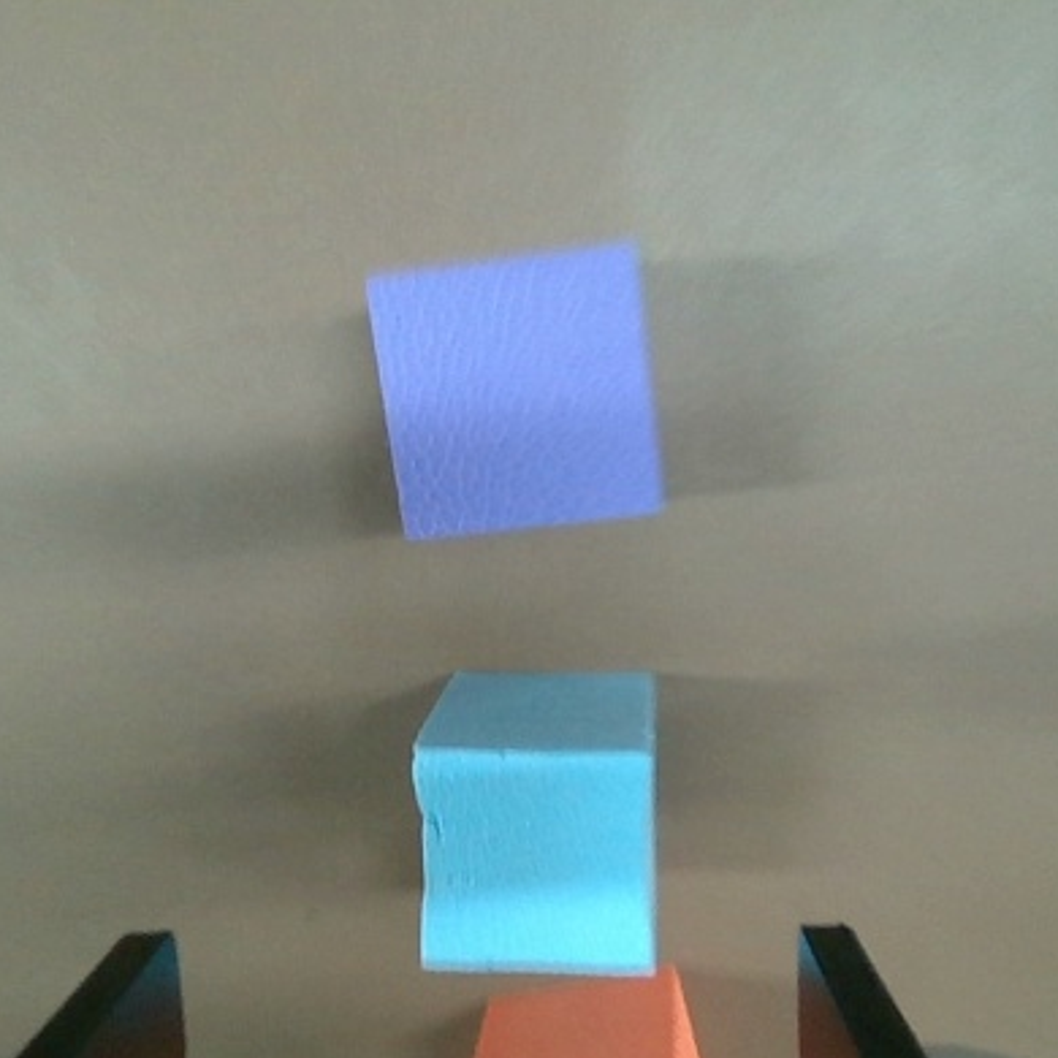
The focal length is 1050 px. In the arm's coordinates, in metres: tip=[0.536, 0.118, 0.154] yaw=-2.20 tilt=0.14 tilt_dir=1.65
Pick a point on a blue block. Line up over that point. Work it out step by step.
Blue block: pixel (533, 763)
Going straight down, the gripper lands at: (555, 725)
Offset right in the picture ≈ -0.004 m
Offset up in the picture ≈ -0.006 m
Picture right, in the arm's axes = (cos(yaw), sin(yaw)) = (cos(-2.20), sin(-2.20)) = (-0.589, -0.808)
Picture up, in the arm's axes = (-sin(yaw), cos(yaw)) = (0.808, -0.589)
Move = offset right × picture right + offset up × picture up = -0.004 × (-0.589, -0.808) + (-0.006) × (0.808, -0.589) = (-0.002, 0.007) m
New position = tip + move = (0.536, 0.118) + (-0.002, 0.007) = (0.534, 0.125) m
Length of the move = √((-0.002)² + 0.007²) = 0.007 m
Lined up already (within 0.02 m)? 0.007 < 0.02, so yes
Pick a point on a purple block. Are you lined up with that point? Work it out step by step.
Purple block: pixel (514, 359)
Going straight down, the gripper lands at: (555, 725)
Offset right in the picture ≈ -0.008 m
Offset up in the picture ≈ 0.089 m
Picture right, in the arm's axes = (cos(yaw), sin(yaw)) = (cos(-2.20), sin(-2.20)) = (-0.589, -0.808)
Picture up, in the arm's axes = (-sin(yaw), cos(yaw)) = (0.808, -0.589)
Move = offset right × picture right + offset up × picture up = -0.008 × (-0.589, -0.808) + 0.089 × (0.808, -0.589) = (0.077, -0.046) m
New position = tip + move = (0.536, 0.118) + (0.077, -0.046) = (0.613, 0.072) m
Length of the move = √(0.077² + (-0.046)²) = 0.090 m
Lined up (within 0.02 m)? 0.090 ≥ 0.02, so no
